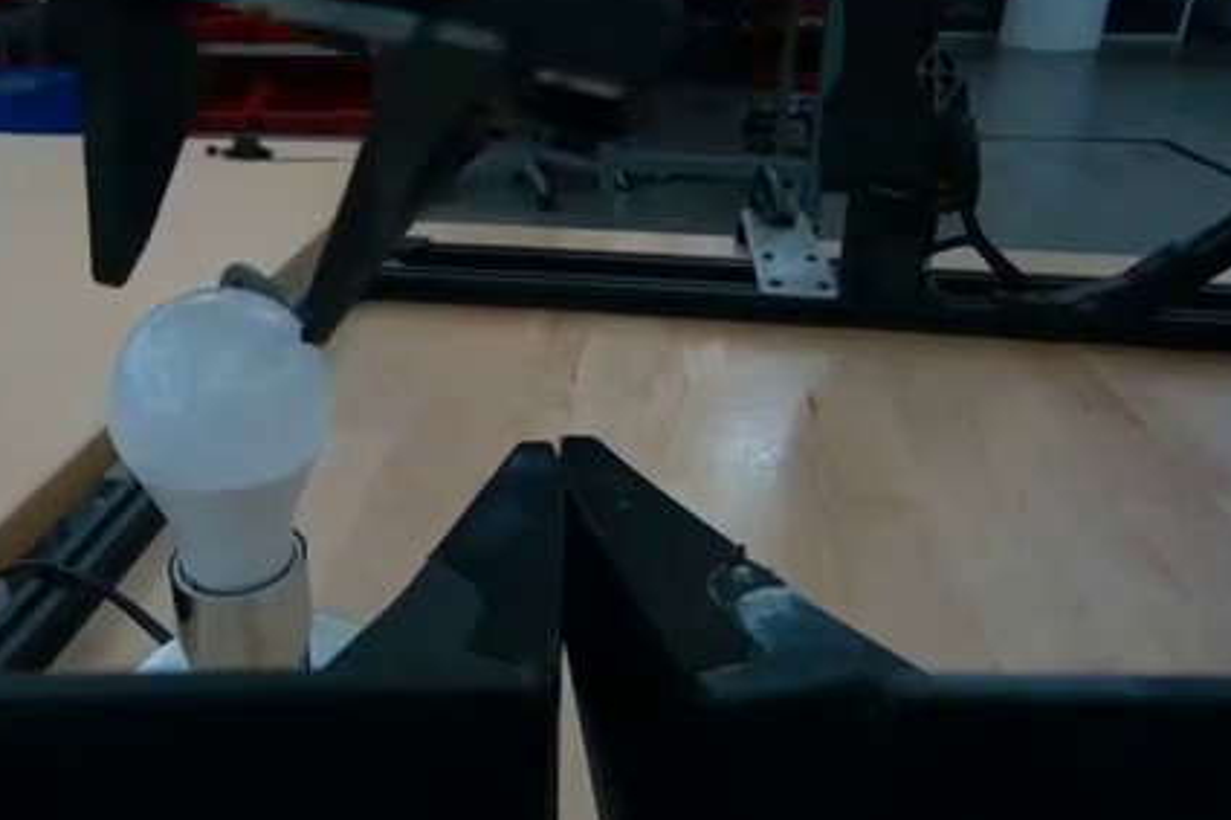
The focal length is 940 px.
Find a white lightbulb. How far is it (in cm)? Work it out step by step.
Pixel: (221, 401)
Endpoints: (221, 291), (221, 589)
Span in pixels = 589 - 291 = 298 px
Physical span ≈ 8.7 cm
Depth = focal length * physical span / span in pixels = 940 * 8.7 / 298 = 27.4 cm
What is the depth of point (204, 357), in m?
0.257
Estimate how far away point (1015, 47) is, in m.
5.760
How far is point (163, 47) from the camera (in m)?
0.255
